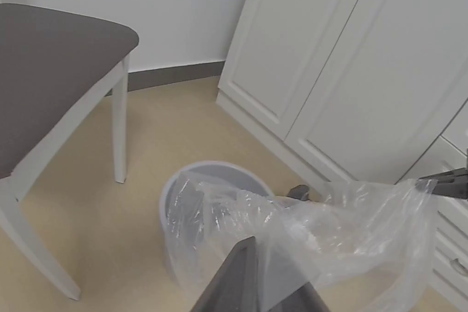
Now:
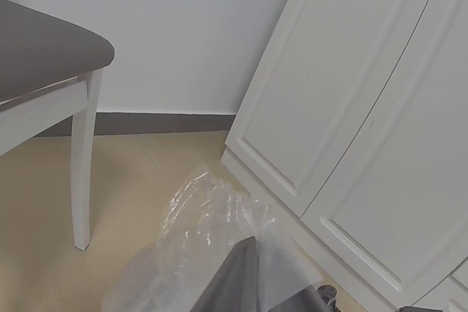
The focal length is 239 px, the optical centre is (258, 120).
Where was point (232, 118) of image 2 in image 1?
[221, 64]
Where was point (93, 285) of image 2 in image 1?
[135, 206]
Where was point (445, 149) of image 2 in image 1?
[389, 82]
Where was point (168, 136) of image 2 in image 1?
[169, 87]
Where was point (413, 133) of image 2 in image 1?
[364, 69]
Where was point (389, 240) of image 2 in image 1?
[351, 153]
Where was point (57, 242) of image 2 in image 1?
[102, 182]
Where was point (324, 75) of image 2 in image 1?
[293, 25]
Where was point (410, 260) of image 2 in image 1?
[369, 169]
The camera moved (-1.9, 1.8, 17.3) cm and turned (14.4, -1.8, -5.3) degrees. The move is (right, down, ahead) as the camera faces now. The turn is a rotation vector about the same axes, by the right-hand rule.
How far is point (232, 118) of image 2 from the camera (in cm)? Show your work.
Same point in image 1: (221, 64)
Lens distortion: small
With the camera's turn undone = (221, 64) rotated by (-14.4, 1.8, 5.3) degrees = (232, 122)
Shift in y = 122 − 118 = 4 px, too small to triangulate
Depth by eye ≈ 117.6 cm
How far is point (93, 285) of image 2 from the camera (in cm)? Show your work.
Same point in image 1: (135, 206)
Lens distortion: too large to triangulate
Depth by eye ≈ 34.8 cm
